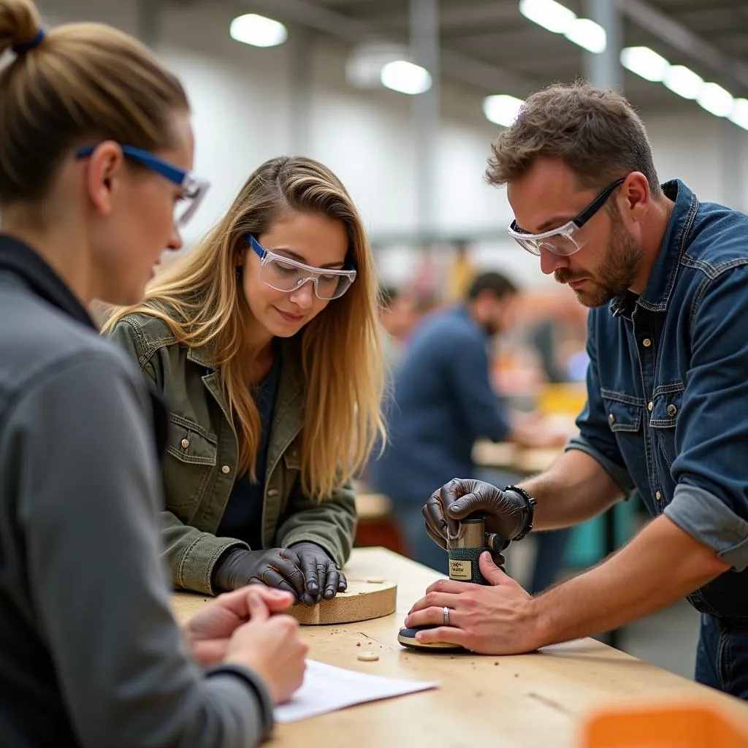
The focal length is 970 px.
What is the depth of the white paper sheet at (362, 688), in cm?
143.4
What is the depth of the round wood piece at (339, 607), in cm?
189.2
